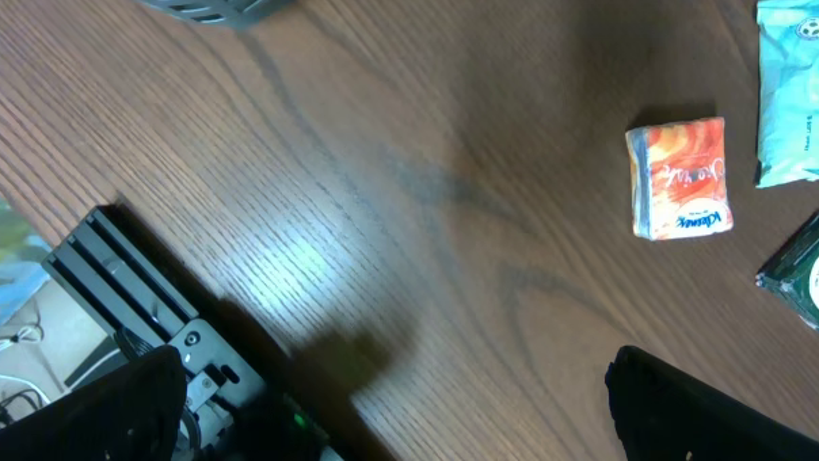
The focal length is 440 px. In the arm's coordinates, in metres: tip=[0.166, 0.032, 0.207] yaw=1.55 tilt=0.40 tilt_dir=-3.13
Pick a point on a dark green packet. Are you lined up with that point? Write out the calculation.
Dark green packet: at (791, 271)
Where the gripper would land: (395, 249)
Offset right in the picture: about 0.261 m
Offset up in the picture: about -0.010 m
Picture right, in the arm's axes = (cos(yaw), sin(yaw)) = (cos(1.55), sin(1.55)) = (0.021, 1.000)
Picture up, in the arm's axes = (-sin(yaw), cos(yaw)) = (-1.000, 0.021)
Move = offset right * picture right + offset up * picture up = 0.261 * (0.021, 1.000) + (-0.010) * (-1.000, 0.021) = (0.015, 0.261) m
New position = tip + move = (0.166, 0.032) + (0.015, 0.261) = (0.181, 0.293) m
Distance to move = sqrt(0.015^2 + 0.261^2) = 0.261 m
Lined up (within 0.02 m)? 0.261 >= 0.02, so no
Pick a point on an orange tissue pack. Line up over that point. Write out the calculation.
Orange tissue pack: at (677, 149)
Where the gripper would land: (395, 249)
Offset right in the picture: about 0.174 m
Offset up in the picture: about 0.069 m
Picture right, in the arm's axes = (cos(yaw), sin(yaw)) = (cos(1.55), sin(1.55)) = (0.021, 1.000)
Picture up, in the arm's axes = (-sin(yaw), cos(yaw)) = (-1.000, 0.021)
Move = offset right * picture right + offset up * picture up = 0.174 * (0.021, 1.000) + 0.069 * (-1.000, 0.021) = (-0.065, 0.175) m
New position = tip + move = (0.166, 0.032) + (-0.065, 0.175) = (0.101, 0.207) m
Distance to move = sqrt((-0.065)^2 + 0.175^2) = 0.187 m
Already lined up (within 0.02 m)? 0.187 >= 0.02, so no
